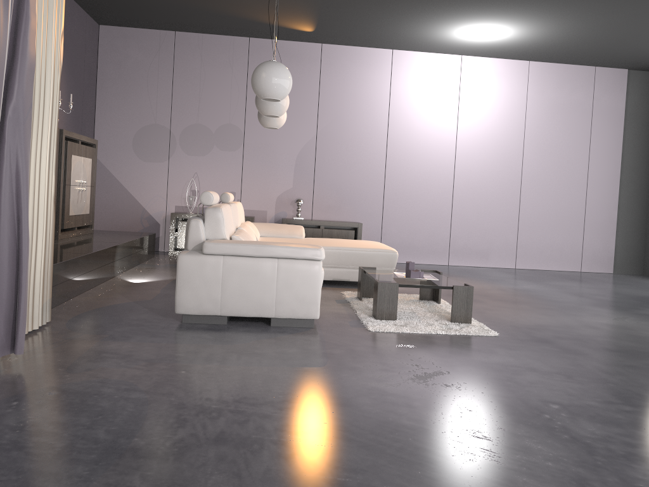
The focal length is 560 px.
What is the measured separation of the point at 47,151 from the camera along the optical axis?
3.16 m

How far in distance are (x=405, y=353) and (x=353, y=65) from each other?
5.47m

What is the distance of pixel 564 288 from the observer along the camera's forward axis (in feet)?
20.7

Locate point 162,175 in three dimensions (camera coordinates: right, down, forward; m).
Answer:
(-2.21, -0.54, 7.66)

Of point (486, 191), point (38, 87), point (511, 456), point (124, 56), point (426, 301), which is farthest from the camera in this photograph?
point (486, 191)

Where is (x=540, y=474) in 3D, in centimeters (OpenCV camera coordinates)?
(70, 83, 182)

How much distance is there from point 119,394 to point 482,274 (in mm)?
5731

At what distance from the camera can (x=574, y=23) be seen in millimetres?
6354

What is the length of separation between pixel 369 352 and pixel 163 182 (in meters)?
5.26

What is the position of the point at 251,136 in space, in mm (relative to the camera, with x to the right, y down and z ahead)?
(-1010, -1100, 7748)

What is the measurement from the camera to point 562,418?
2315mm

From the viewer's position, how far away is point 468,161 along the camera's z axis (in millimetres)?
8033

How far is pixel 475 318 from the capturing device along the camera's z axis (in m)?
4.34

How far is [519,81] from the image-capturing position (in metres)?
8.06

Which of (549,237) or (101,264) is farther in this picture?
(549,237)

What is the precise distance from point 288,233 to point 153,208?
2556mm

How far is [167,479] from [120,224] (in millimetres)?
6449

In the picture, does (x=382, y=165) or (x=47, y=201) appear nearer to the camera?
(x=47, y=201)

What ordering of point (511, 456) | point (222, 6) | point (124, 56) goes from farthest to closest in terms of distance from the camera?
1. point (124, 56)
2. point (222, 6)
3. point (511, 456)

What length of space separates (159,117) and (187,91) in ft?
1.72

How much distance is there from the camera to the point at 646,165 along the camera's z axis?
830 cm

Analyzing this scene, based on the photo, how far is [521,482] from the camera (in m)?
1.75
